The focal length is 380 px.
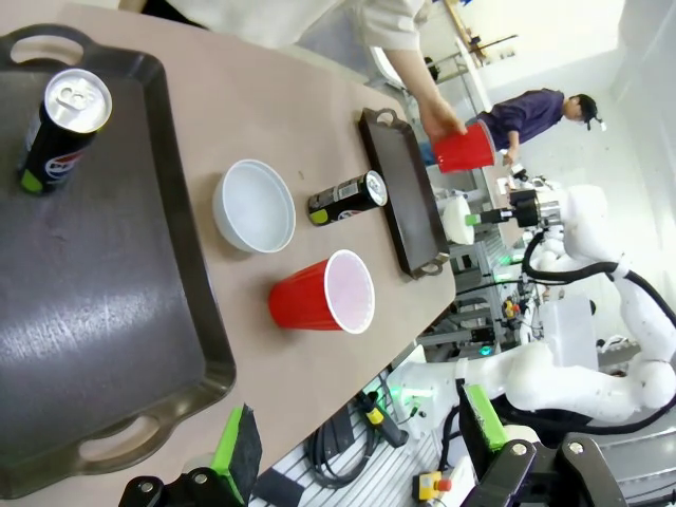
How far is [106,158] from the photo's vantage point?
0.329 metres

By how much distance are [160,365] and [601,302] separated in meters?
4.216

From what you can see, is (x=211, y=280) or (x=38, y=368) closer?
(x=38, y=368)

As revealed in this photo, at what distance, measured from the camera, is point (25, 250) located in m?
0.249

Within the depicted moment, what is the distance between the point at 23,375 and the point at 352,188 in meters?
0.441

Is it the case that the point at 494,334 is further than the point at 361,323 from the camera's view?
Yes

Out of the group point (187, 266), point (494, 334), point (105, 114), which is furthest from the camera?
point (494, 334)

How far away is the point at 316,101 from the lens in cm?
67.6

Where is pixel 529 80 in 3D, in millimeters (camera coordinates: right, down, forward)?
(2109, -1909, 3356)

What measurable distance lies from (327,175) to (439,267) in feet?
1.405

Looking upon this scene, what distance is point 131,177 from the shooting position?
0.352m

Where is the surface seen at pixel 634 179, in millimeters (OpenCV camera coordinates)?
(3302, -897, 3159)

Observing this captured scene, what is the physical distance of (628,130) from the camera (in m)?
3.127

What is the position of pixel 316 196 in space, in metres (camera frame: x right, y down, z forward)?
(-0.020, -0.097, 0.570)

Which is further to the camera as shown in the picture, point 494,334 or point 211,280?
point 494,334

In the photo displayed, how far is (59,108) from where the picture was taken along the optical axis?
0.647ft

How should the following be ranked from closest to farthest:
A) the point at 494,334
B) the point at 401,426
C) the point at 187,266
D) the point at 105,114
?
the point at 105,114 → the point at 187,266 → the point at 401,426 → the point at 494,334

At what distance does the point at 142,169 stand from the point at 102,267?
11.7 cm

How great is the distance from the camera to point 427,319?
2.834 feet

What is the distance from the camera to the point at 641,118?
113.80 inches

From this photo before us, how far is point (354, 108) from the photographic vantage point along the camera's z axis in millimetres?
793

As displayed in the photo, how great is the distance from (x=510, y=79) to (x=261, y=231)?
3.988m

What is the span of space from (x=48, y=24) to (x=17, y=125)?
119 mm
